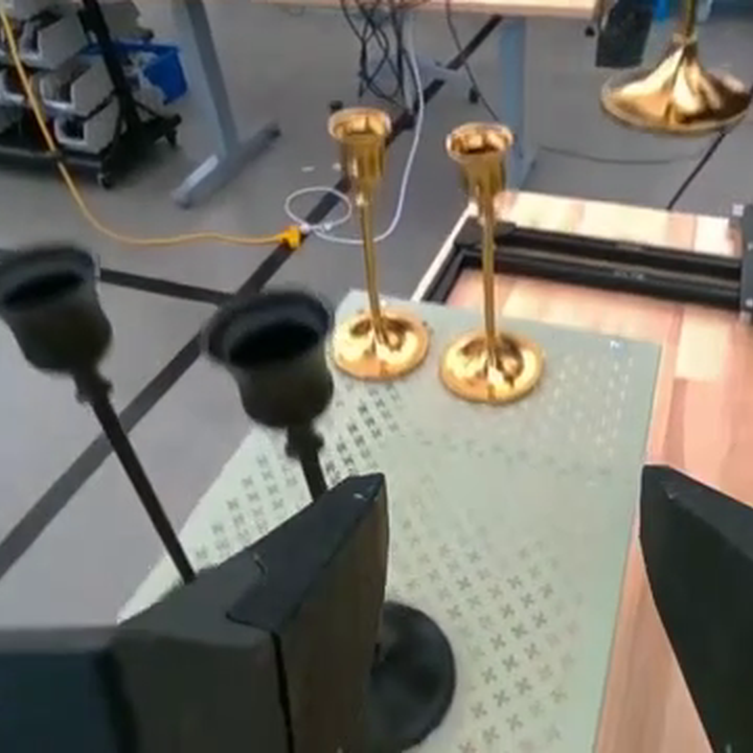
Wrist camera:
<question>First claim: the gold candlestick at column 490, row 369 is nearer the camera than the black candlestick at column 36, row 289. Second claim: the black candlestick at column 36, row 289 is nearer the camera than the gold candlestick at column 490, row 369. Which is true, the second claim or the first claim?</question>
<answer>The second claim.</answer>
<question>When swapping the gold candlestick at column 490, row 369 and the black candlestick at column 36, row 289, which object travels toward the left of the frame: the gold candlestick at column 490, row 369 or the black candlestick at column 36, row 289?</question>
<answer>The gold candlestick.</answer>
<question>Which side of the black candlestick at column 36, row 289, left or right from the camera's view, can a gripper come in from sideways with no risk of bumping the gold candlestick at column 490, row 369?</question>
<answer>Left.</answer>
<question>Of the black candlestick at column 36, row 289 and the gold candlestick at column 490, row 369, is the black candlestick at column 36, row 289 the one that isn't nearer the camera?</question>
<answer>No.</answer>
